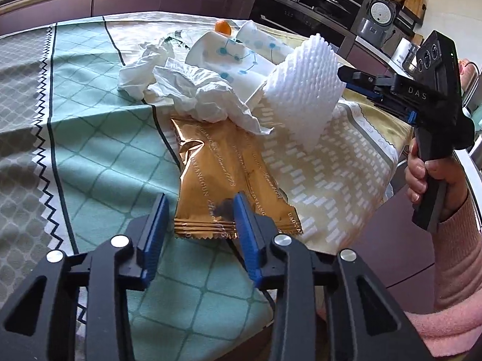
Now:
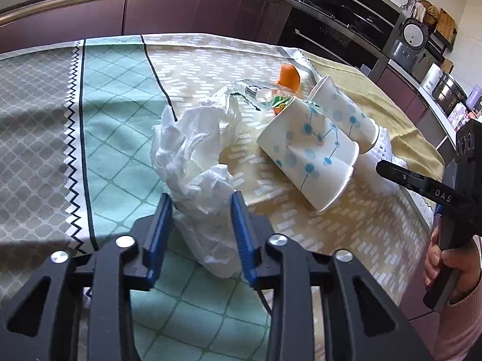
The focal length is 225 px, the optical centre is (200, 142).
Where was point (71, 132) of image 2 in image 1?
[44, 75]
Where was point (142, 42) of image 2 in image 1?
[102, 20]
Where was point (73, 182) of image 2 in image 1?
[42, 102]
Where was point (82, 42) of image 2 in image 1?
[55, 24]
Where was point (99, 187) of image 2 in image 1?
[60, 102]
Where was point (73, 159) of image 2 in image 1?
[44, 89]
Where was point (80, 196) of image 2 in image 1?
[46, 109]
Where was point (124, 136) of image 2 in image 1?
[83, 74]
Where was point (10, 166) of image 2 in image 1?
out of view
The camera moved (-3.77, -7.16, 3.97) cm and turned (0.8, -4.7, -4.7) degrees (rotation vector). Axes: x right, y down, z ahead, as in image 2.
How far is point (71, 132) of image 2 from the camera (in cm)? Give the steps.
In image 1: (44, 75)
Lens distortion: too large to triangulate
Depth by eye ≈ 15.9 cm
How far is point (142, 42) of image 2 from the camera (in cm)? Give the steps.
In image 1: (102, 20)
Lens distortion: too large to triangulate
Depth by eye ≈ 28.8 cm
